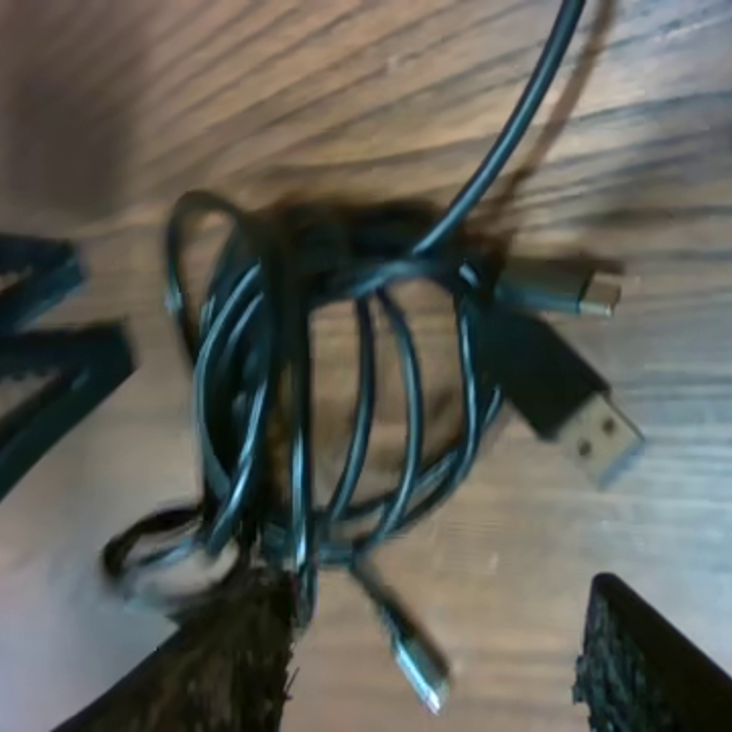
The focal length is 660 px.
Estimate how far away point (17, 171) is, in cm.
23.8
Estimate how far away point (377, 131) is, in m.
0.165
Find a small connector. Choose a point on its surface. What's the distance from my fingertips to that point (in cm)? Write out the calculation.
Where the fingertips would meet: at (442, 606), depth ~ 9.5 cm
Small connector: at (541, 285), depth ~ 15.6 cm
Ahead = object depth - fingertip depth = 15.6 - 9.5 = 6.1 cm
Right of the fingertips ~ 2.3 cm
Down from the fingertips ~ -5.3 cm
Distance = sqrt(ahead**2 + right**2 + down**2) = sqrt(6.1**2 + 2.3**2 + (-5.3)**2) = 8.4 cm
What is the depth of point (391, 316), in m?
0.181
